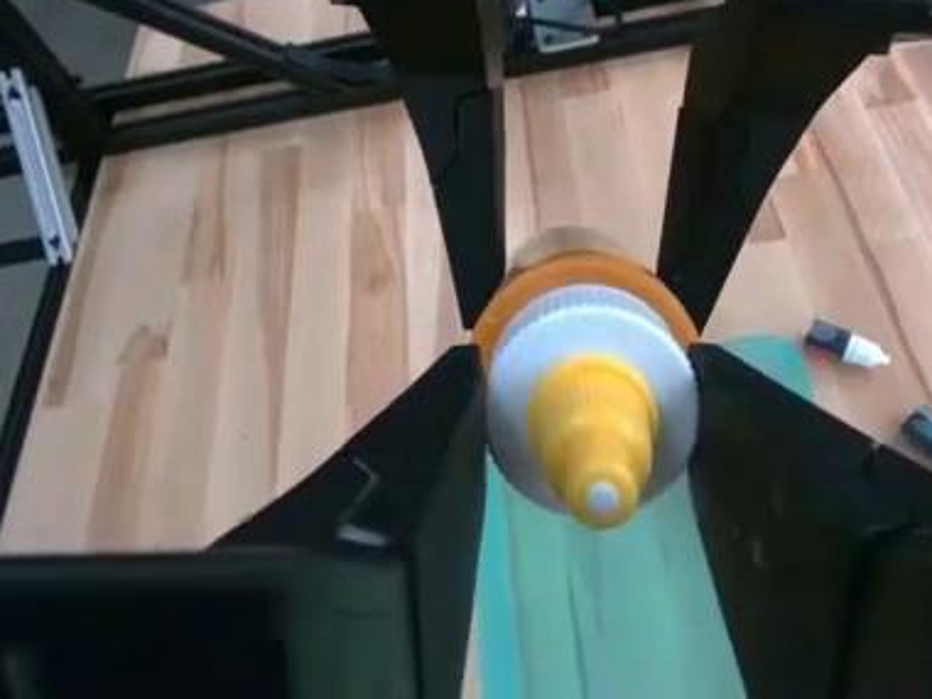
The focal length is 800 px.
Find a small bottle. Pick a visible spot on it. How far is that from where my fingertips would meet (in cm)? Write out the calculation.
Where the fingertips would meet: pixel (600, 389), depth ≈ 10.9 cm
Small bottle: pixel (830, 339), depth ≈ 47.9 cm
Forward = object depth - fingertip depth = 47.9 - 10.9 = 37.0 cm
Right of the fingertips ≈ 17.4 cm
Down from the fingertips ≈ 3.4 cm
Straight-line distance = sqrt(forward^2 + right^2 + down^2) = sqrt(37.0^2 + 17.4^2 + 3.4^2) = 41.0 cm
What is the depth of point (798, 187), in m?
0.563
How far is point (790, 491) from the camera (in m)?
0.074
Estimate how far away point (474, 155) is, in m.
0.138
